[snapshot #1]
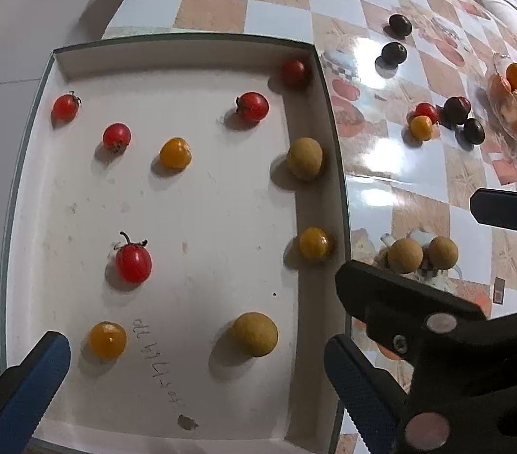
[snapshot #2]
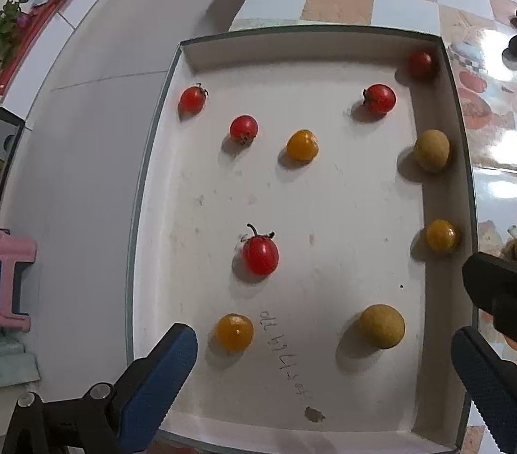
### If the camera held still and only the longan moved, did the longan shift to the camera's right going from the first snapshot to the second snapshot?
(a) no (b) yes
(b) yes

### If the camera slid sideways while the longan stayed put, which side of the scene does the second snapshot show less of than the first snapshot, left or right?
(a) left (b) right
(b) right

